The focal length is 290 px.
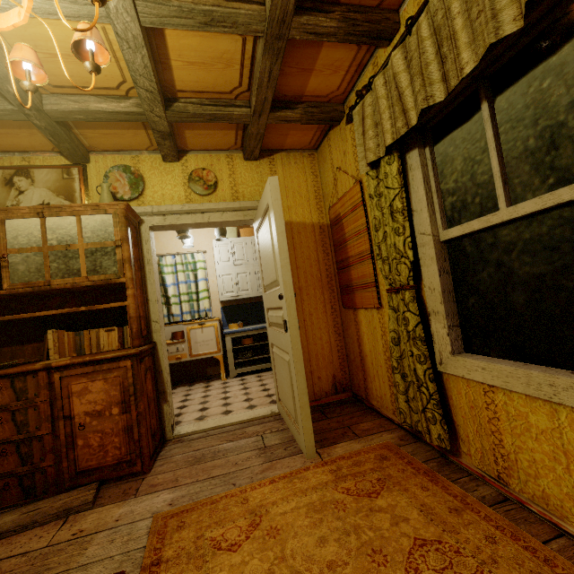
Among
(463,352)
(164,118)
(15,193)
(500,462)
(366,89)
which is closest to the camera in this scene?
(500,462)

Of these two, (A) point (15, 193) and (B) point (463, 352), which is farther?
(A) point (15, 193)

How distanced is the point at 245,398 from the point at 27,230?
2842mm

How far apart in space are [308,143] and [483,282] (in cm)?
248

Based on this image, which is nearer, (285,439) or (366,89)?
(366,89)

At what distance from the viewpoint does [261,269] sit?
3.08m

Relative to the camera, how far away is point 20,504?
2.03 metres

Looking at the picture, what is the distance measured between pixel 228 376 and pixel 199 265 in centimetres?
212

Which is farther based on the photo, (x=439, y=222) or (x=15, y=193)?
(x=15, y=193)

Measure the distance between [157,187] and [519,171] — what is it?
2981mm

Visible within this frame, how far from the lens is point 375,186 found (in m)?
2.12

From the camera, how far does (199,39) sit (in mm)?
1862

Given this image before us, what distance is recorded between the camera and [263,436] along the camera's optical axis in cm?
259

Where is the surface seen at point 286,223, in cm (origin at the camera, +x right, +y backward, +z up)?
(-1, -327, 72)

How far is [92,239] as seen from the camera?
7.87ft

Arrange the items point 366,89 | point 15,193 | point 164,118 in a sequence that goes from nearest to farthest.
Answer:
point 366,89 → point 164,118 → point 15,193

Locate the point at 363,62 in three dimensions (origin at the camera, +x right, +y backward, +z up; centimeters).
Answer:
(59, -222, 174)

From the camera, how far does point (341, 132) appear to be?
2.78 meters

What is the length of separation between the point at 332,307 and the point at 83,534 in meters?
2.65

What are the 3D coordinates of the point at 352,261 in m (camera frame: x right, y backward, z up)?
(0.64, -2.80, 0.25)

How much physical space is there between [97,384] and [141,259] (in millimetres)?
1189

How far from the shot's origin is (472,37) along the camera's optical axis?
1.22 meters

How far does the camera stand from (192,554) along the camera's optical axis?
4.57 ft
